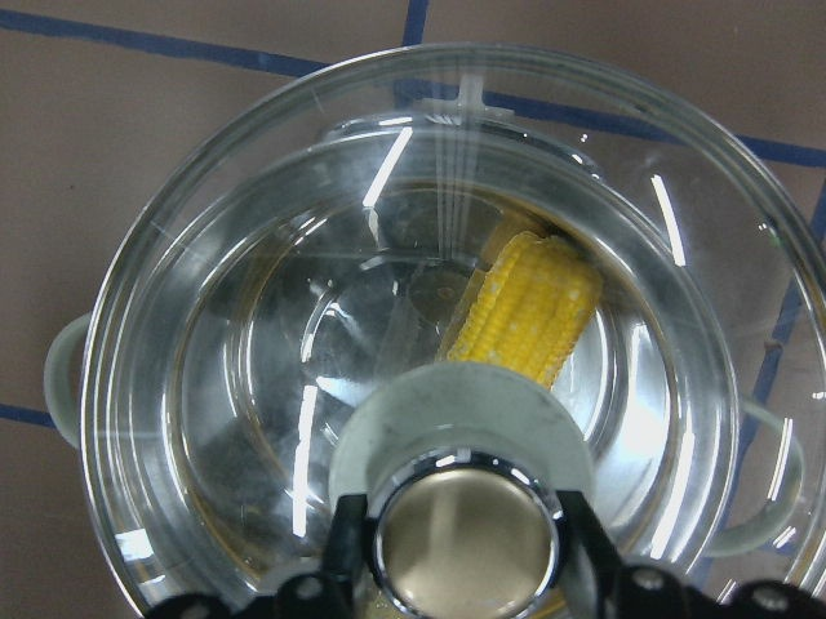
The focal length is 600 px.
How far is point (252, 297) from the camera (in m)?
0.253
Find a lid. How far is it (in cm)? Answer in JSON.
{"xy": [307, 261], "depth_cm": 26.5}
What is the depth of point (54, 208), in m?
0.350
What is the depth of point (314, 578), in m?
0.112
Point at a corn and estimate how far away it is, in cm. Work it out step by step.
Location: (532, 310)
Endpoints: (482, 288), (578, 337)
Apparent size = sqrt((578 - 482)**2 + (337 - 288)**2) = 108 px
Physical size ~ 4.8 cm
Distance from the camera = focal length * physical size / apparent size = 600 * 4.8 / 108 = 26.7 cm
